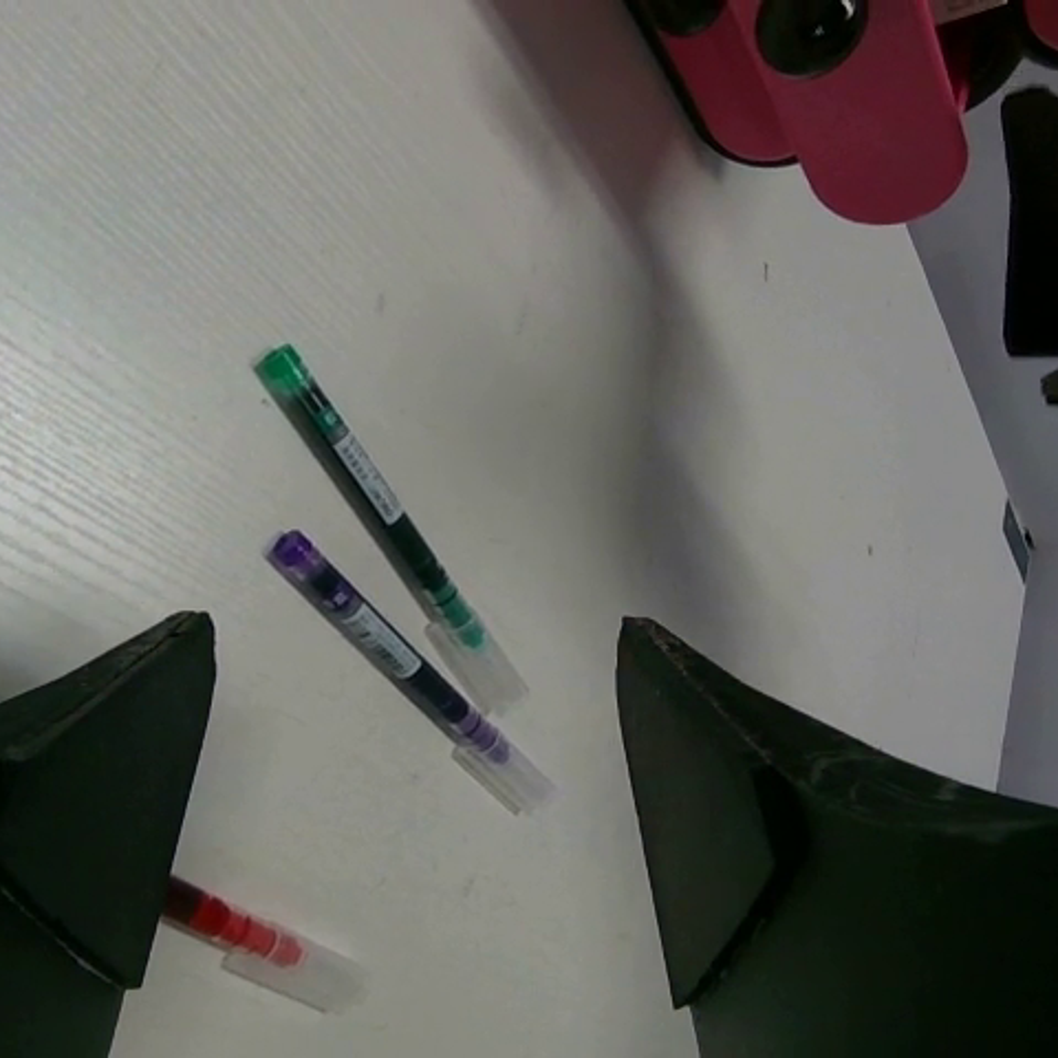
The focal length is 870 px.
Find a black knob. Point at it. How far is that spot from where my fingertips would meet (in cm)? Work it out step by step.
Where the fingertips would meet: at (410, 634), depth ≈ 14.9 cm
Black knob: at (807, 38), depth ≈ 24.2 cm
Forward = object depth − fingertip depth = 24.2 − 14.9 = 9.3 cm
Right of the fingertips ≈ 10.9 cm
Down from the fingertips ≈ -15.8 cm
Total distance = √(forward² + right² + down²) = √(9.3² + 10.9² + (-15.8)²) = 21.3 cm
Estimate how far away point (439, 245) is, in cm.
27.6
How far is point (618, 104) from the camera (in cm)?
34.4
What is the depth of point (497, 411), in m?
0.296
